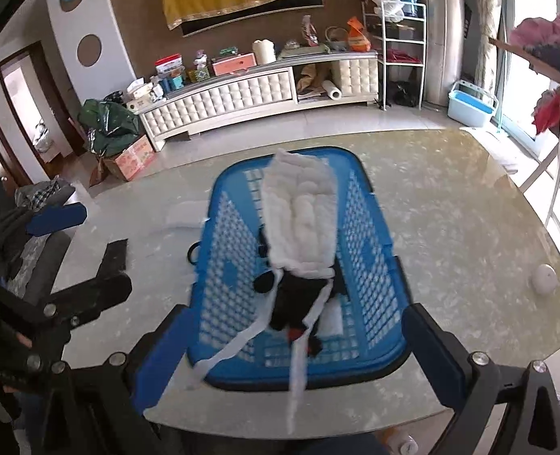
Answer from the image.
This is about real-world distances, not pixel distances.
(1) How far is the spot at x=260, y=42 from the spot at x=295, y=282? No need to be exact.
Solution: I get 1426 mm.
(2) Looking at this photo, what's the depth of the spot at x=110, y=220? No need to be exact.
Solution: Somewhere near 521 mm.
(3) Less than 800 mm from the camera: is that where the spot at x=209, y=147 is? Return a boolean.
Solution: False
